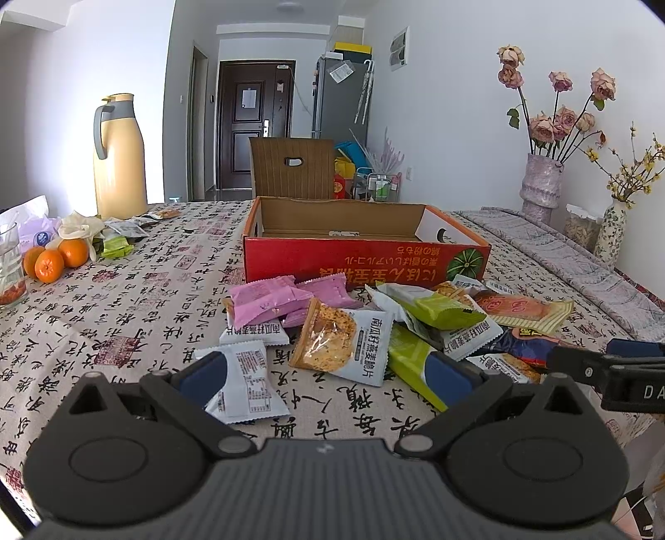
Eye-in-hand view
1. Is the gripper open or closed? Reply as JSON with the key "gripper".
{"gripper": "open"}
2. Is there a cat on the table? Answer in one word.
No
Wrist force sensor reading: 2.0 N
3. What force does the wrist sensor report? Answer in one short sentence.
The wrist sensor reports a force of 2.0 N.
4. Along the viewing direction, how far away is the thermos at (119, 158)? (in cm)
55.2
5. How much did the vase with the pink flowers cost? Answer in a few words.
Can't tell from the photo.
